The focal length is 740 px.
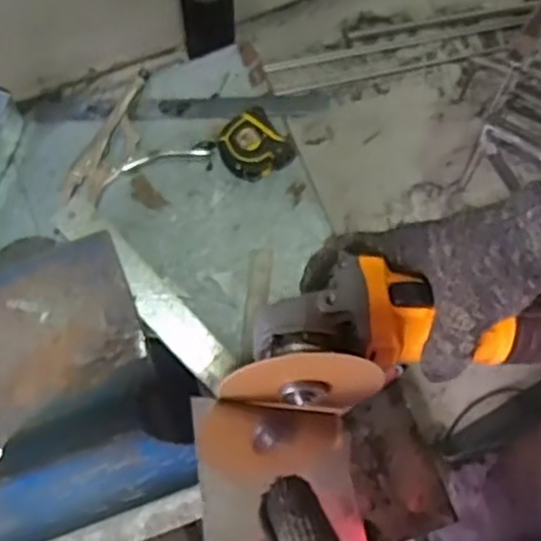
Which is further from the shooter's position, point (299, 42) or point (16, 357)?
point (299, 42)

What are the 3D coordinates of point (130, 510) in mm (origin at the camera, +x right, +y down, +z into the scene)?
(-100, 171, 508)

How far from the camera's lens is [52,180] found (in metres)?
0.869

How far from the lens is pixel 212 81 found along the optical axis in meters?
0.907

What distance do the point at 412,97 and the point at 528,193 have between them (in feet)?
3.625

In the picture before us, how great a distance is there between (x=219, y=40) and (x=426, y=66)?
423 mm

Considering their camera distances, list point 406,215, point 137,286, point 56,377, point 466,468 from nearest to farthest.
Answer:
point 56,377
point 137,286
point 466,468
point 406,215

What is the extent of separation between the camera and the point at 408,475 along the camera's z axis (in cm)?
76.3

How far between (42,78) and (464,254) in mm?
1189

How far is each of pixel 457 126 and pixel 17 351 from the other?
1100 millimetres

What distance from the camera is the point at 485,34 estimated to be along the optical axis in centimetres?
156.0

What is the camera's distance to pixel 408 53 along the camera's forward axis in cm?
154.4

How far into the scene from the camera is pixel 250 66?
91.8 cm

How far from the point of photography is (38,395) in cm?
61.0

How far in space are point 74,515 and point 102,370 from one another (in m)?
0.133

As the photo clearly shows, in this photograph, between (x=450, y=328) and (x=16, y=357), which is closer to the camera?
(x=450, y=328)

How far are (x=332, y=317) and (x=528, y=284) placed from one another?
0.384ft

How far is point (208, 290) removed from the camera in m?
0.827

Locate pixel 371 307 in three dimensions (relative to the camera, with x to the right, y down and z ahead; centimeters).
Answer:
(6.2, 2.3, 45.2)

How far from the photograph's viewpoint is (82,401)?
0.601 metres

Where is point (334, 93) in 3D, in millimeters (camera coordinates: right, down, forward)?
(126, -352, 1514)

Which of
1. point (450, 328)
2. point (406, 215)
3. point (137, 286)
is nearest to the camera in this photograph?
point (450, 328)

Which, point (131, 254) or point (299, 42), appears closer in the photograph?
point (131, 254)
